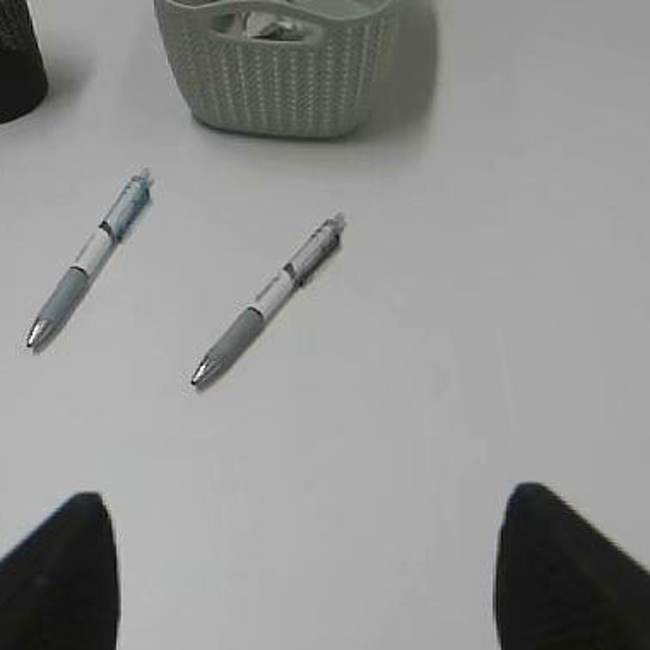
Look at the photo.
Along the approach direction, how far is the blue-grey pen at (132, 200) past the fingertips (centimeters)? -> About 40.1 cm.
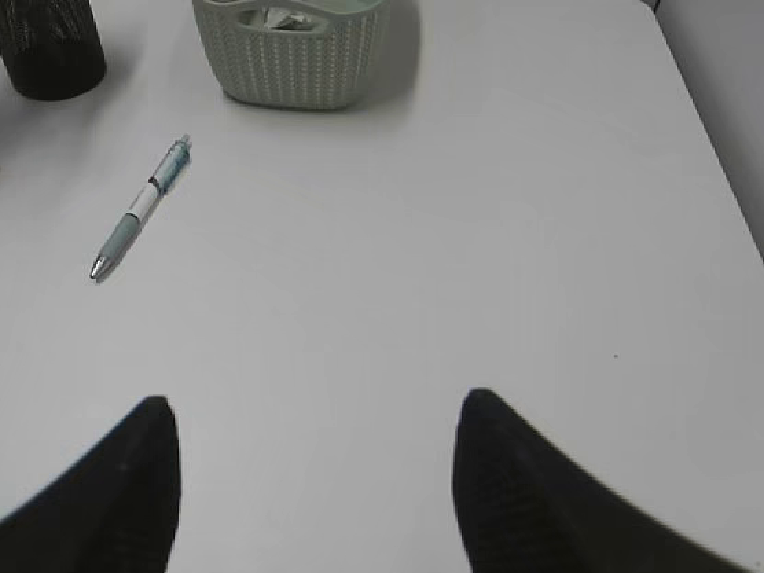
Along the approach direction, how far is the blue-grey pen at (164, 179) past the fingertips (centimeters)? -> About 37.7 cm.
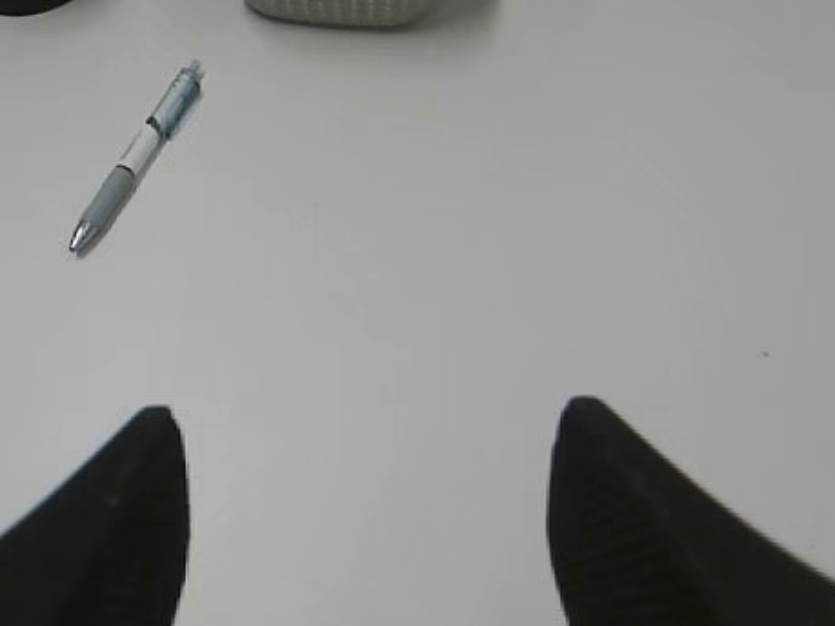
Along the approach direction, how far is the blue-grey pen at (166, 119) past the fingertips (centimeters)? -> About 37.7 cm.
